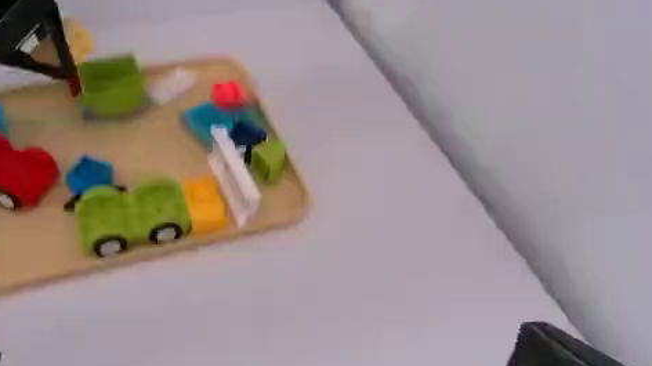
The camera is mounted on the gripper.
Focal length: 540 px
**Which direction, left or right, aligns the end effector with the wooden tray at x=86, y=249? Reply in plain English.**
left

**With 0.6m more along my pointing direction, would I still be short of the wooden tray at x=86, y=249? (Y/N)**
N

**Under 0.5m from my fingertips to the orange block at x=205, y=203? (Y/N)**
Y

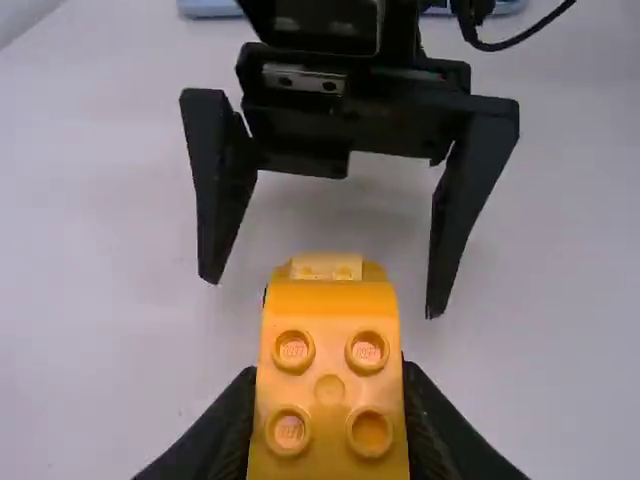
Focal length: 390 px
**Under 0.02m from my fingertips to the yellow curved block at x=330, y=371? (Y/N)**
Y

